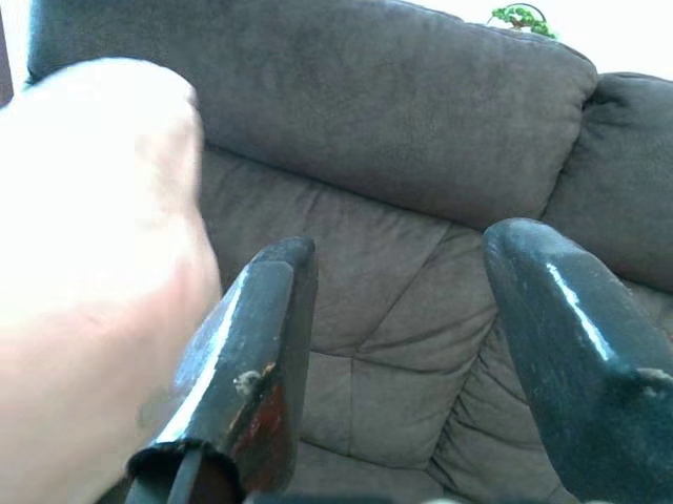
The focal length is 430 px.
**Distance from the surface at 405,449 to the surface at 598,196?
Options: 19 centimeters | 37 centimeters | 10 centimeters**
37 centimeters

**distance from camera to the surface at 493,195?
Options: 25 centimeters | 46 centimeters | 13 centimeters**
46 centimeters

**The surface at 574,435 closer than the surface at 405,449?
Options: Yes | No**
Yes

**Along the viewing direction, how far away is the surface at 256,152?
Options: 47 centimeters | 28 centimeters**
47 centimeters

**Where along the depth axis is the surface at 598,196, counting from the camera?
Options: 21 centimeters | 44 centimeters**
44 centimeters

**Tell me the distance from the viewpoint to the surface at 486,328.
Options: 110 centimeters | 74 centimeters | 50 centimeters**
50 centimeters

